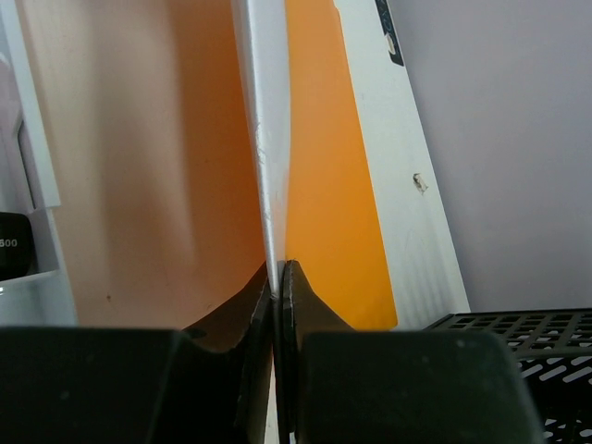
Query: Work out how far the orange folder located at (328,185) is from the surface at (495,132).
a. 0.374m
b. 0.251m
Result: b
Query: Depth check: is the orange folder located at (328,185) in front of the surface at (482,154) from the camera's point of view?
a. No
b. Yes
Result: b
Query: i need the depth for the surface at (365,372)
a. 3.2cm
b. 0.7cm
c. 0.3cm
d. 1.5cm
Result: a
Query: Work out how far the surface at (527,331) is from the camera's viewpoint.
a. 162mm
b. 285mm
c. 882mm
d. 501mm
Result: b
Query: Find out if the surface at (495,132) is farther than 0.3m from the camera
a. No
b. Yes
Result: b
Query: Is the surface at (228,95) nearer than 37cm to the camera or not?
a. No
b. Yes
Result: b
